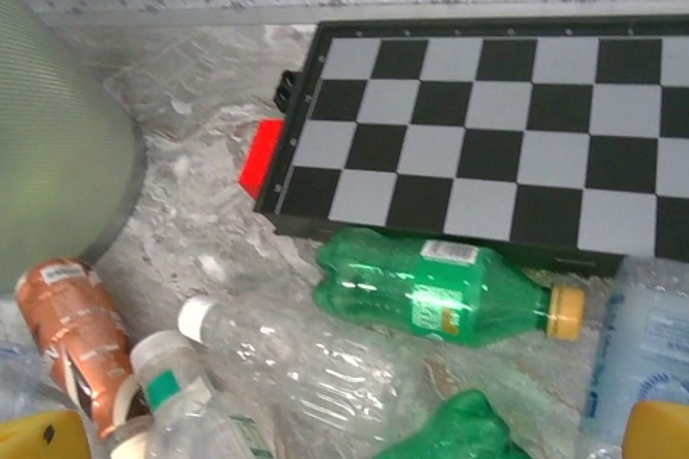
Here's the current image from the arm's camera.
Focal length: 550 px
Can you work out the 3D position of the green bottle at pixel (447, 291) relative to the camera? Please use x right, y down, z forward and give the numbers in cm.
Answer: (5.5, 3.7, 30.9)
